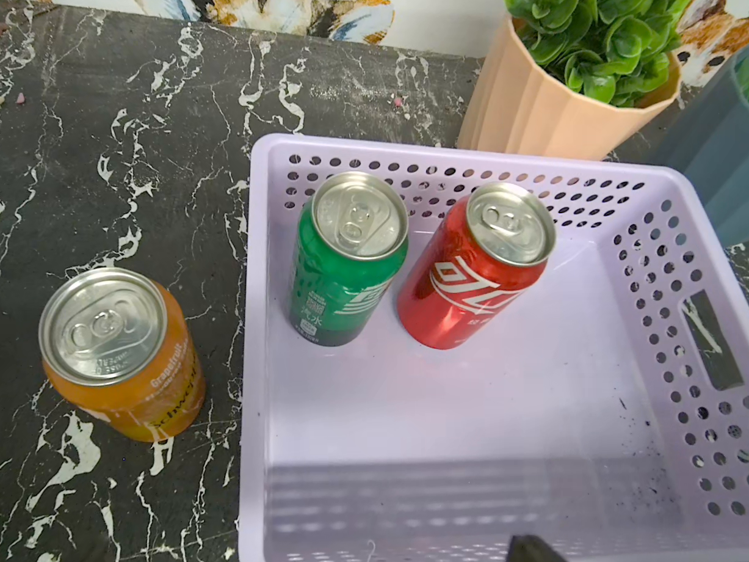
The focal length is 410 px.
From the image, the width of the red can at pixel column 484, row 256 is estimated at 6.0 cm.
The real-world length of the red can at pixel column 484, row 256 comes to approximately 11.7 cm.
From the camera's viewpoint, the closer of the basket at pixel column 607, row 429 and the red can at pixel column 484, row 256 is the red can.
